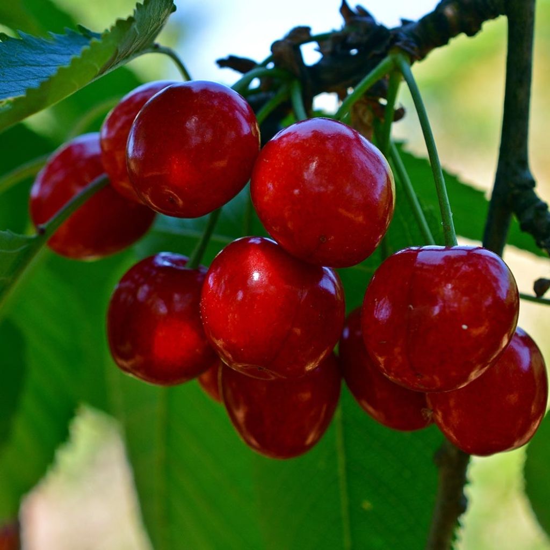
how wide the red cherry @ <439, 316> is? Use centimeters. 2.3 cm
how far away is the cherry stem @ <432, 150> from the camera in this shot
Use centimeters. 18.5 cm
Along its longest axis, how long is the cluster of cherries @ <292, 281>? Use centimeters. 8.4 cm
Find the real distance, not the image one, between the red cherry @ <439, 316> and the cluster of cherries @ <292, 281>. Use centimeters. 2.3 cm
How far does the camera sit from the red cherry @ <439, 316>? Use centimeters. 17.1 cm
